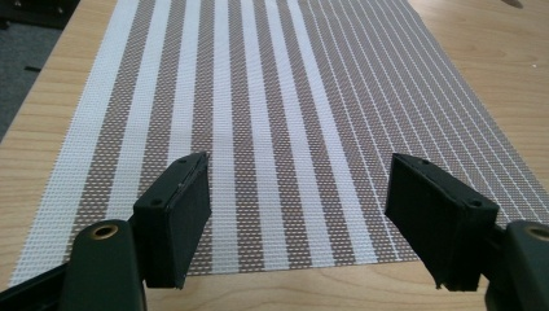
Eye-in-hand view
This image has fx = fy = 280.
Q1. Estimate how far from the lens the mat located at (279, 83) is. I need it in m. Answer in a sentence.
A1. In this image, the depth of the mat located at (279, 83) is roughly 0.198 m.

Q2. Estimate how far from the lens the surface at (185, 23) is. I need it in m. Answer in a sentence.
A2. In this image, the depth of the surface at (185, 23) is roughly 0.213 m.

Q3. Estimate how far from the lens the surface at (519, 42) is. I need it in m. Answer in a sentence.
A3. In this image, the depth of the surface at (519, 42) is roughly 0.351 m.

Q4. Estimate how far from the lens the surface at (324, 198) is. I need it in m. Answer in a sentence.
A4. In this image, the depth of the surface at (324, 198) is roughly 0.153 m.

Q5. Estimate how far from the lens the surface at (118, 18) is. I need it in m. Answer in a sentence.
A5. In this image, the depth of the surface at (118, 18) is roughly 0.198 m.

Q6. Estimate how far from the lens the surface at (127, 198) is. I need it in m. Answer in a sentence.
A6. In this image, the depth of the surface at (127, 198) is roughly 0.129 m.

